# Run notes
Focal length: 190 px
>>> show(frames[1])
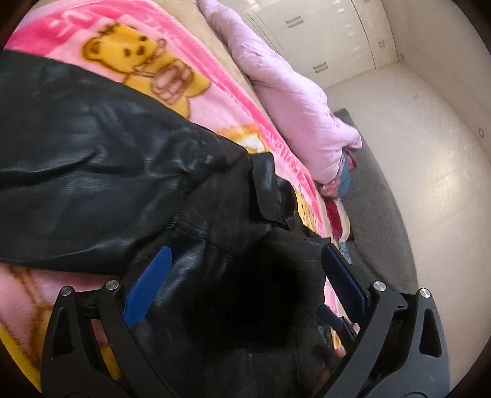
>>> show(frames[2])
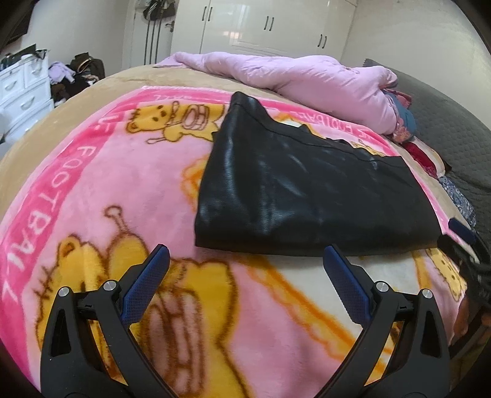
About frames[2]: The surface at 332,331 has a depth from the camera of 0.13m.
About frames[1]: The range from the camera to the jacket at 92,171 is 0.09m.
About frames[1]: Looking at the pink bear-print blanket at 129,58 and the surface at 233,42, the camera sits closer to the pink bear-print blanket at 129,58.
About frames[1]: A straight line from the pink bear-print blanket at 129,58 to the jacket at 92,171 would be 0.18m long.
